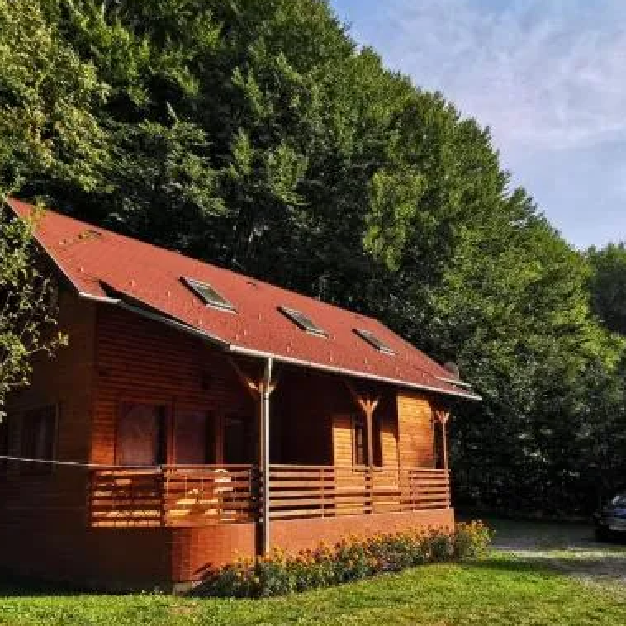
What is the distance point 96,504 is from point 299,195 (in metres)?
15.9

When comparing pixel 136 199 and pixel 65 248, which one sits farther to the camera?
pixel 136 199

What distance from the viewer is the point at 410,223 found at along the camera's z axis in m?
26.0

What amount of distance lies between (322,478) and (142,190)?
44.3 ft

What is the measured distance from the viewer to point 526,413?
82.0ft

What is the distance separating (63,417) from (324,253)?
14.7 meters

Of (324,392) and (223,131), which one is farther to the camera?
(223,131)

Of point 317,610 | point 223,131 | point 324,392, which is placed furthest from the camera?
point 223,131

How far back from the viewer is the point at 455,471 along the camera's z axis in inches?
1017

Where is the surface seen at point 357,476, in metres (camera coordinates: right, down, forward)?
(0.86, 3.17, 14.01)

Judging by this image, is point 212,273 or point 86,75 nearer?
point 212,273

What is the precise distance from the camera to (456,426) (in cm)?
2610

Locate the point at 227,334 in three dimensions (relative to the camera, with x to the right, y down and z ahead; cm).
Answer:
(-142, 36, 1218)

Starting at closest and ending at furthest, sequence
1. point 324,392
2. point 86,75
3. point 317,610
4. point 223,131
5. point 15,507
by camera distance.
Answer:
point 317,610, point 15,507, point 324,392, point 86,75, point 223,131

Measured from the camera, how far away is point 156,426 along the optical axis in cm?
1326

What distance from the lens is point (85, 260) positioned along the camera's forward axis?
12981 millimetres

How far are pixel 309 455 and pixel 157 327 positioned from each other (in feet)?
14.4

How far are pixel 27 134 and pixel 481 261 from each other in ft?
52.4

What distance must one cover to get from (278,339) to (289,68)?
14.2m

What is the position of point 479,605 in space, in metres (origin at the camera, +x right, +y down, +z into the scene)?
(2.15, 3.77, 9.16)

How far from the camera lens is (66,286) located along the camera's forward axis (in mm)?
12771

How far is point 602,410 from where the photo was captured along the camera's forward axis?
24.4m

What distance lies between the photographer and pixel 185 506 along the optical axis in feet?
36.4
